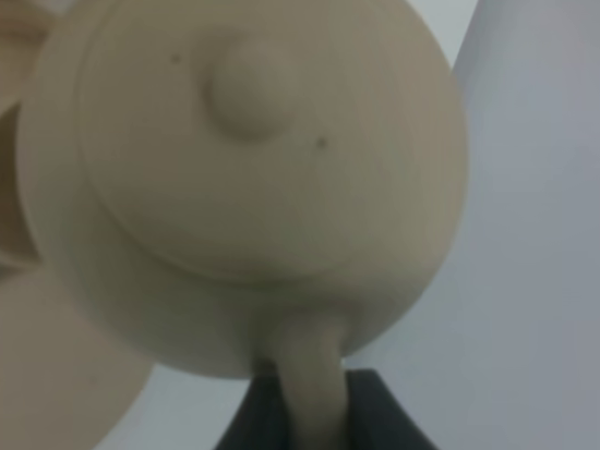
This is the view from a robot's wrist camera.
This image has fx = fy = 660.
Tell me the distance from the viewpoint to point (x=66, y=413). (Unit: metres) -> about 0.287 m
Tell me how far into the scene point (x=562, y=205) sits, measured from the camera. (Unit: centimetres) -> about 42.5 cm
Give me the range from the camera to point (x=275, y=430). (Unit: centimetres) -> about 9.5 cm
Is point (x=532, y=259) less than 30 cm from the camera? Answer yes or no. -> no
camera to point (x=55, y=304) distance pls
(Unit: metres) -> about 0.257 m
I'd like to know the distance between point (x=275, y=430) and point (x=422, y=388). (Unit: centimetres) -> about 42.4 cm
